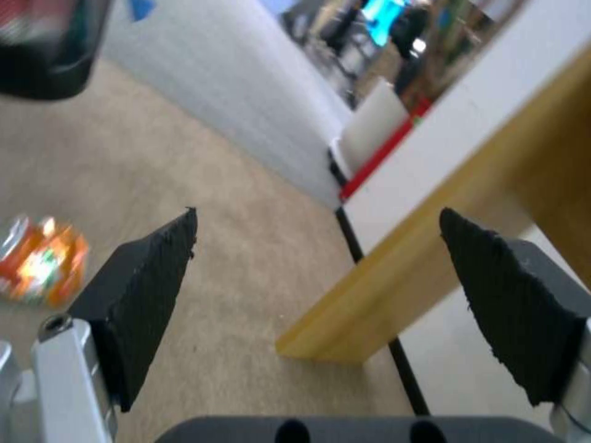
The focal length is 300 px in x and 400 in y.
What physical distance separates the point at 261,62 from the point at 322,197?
0.802 metres

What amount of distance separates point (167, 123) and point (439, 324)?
99.3cm

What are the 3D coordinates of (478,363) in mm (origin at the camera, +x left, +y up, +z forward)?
(-584, -334, 942)

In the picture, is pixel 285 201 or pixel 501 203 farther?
pixel 285 201

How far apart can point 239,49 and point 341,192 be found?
0.777m

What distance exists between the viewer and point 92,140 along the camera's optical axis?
1.890 ft

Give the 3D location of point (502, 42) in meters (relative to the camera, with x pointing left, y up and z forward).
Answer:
(-0.779, 0.514, 1.106)

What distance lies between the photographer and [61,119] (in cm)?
55.0

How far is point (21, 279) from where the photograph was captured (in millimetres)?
368

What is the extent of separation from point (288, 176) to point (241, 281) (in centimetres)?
56.1

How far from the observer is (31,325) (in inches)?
14.53

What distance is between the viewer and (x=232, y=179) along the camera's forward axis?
87.3cm

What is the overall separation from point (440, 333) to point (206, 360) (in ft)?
2.757

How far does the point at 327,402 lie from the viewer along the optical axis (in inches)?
27.15

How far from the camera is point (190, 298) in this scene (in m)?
0.560

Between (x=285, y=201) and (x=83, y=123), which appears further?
(x=285, y=201)

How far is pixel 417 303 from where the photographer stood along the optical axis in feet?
2.625

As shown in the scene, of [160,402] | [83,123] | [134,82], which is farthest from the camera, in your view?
[134,82]

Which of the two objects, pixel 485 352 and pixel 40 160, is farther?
pixel 485 352

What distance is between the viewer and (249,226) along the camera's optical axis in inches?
32.16

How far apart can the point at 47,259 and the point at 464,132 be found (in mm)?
1254

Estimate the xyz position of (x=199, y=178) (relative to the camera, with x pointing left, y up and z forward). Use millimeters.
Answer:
(245, 87, 762)

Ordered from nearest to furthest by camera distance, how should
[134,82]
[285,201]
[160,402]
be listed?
[160,402]
[134,82]
[285,201]
